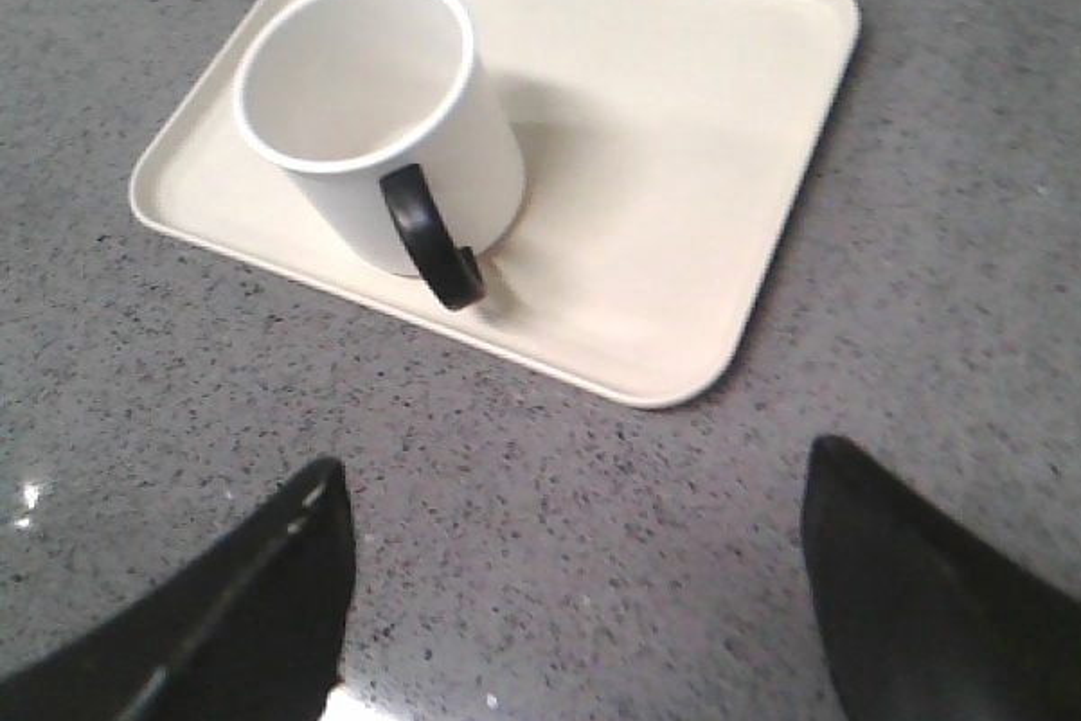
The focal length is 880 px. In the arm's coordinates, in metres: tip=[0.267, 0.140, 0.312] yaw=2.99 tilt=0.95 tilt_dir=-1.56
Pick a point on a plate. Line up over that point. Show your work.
Plate: pixel (684, 132)
Where the gripper would land: (739, 708)
Gap right in the image ≈ 0.005 m, after correcting for the viewing angle (in raw pixels, the point is left of the landing spot)
Gap up in the image ≈ 0.226 m
Image right, in the arm's axes = (cos(yaw), sin(yaw)) = (cos(2.99), sin(2.99)) = (-0.989, 0.151)
Image up, in the arm's axes = (-sin(yaw), cos(yaw)) = (-0.151, -0.989)
Move = gap right × image right + gap up × image up = 0.005 × (-0.989, 0.151) + 0.226 × (-0.151, -0.989) = (-0.039, -0.223) m
Target = tip + move = (0.267, 0.140) + (-0.039, -0.223) = (0.228, -0.083) m
Length of the move = √((-0.039)² + (-0.223)²) = 0.226 m
Lined up already (within 0.02 m)? 0.226 ≥ 0.02, so no
